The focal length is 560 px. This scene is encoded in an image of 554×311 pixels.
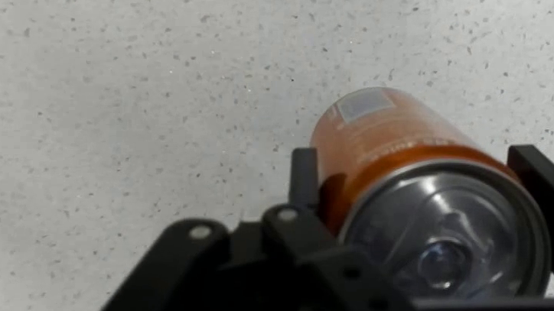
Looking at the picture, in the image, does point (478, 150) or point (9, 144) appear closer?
point (478, 150)

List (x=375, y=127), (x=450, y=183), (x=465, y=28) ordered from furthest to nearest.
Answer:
(x=465, y=28) > (x=375, y=127) > (x=450, y=183)

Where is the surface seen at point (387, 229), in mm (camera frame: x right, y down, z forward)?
(28, 19, 142)

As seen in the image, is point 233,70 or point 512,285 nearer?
point 512,285

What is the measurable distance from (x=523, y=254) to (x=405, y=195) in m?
0.036

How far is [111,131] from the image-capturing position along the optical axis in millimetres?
315

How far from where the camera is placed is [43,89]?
1.007 feet

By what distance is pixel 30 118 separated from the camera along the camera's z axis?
31.3 cm

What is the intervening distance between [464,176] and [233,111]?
0.612 ft

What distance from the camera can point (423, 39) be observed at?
0.294m

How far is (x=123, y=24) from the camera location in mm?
294

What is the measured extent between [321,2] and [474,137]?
11.6 cm

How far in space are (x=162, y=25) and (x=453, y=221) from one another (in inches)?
8.01

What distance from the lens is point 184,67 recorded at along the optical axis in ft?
0.988

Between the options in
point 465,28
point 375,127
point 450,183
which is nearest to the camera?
point 450,183

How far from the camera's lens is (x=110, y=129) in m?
0.314

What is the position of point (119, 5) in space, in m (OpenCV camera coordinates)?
(-0.081, -0.077, 0.290)

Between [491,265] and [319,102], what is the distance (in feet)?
0.579

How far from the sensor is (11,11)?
11.52 inches

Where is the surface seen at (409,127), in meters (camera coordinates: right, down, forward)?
(0.039, -0.008, 0.161)

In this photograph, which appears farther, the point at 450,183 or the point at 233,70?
the point at 233,70

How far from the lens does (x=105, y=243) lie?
0.340 m
